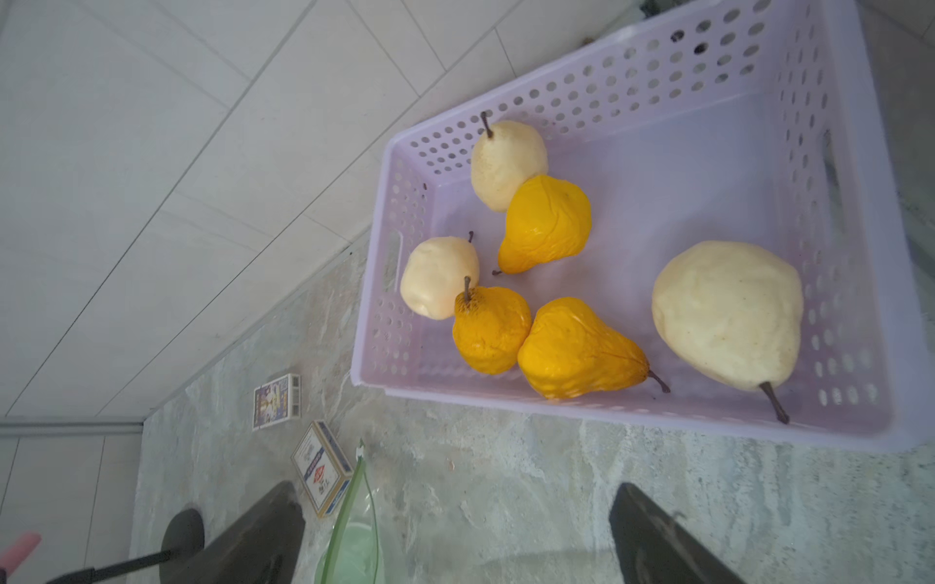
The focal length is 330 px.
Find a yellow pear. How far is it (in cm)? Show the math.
Position in the image: (550, 208)
Edge pixels: (506, 220), (588, 237)
Size in pixels = √((588 - 506)² + (237 - 220)²) = 84 px
Real size ≈ 6.6 cm
Depth = focal length · real size / size in pixels = 330 · 6.6 / 84 = 25.9 cm
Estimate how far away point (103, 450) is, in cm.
72.1
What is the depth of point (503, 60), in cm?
36.6
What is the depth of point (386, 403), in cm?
39.0
